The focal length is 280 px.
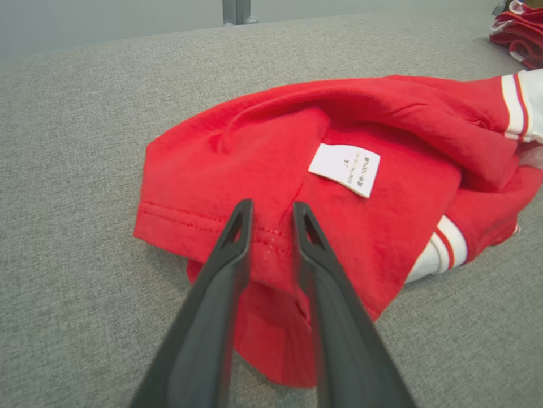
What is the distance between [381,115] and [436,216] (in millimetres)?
59

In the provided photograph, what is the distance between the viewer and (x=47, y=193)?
158 millimetres

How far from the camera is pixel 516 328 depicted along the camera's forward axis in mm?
158

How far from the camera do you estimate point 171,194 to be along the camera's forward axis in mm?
130

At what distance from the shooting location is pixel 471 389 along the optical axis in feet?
0.461

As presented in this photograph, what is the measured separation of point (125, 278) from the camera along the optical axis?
0.457ft

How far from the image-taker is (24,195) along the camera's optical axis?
0.511 feet

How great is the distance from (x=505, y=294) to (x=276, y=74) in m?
0.235

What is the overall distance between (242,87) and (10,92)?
188 mm

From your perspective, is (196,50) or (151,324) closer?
(151,324)

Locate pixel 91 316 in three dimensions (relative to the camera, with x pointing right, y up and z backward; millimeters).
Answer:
(-86, -54, -129)

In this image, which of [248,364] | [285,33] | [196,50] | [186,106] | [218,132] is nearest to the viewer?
[248,364]

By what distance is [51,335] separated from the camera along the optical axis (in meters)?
0.123

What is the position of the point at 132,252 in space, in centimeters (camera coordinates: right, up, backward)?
(-7.5, -2.6, -14.6)

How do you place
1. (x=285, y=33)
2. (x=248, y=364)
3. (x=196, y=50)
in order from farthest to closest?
(x=285, y=33), (x=196, y=50), (x=248, y=364)

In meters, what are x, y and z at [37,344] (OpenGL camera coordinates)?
(-0.108, -0.065, -0.120)

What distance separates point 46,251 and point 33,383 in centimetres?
6.2

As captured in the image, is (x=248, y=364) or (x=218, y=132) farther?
(x=218, y=132)

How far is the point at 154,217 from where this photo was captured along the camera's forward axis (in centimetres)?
12.8

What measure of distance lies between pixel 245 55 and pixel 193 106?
0.092m

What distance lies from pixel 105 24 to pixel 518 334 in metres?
0.657

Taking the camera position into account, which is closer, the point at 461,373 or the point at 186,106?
the point at 461,373

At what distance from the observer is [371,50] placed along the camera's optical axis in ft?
0.959
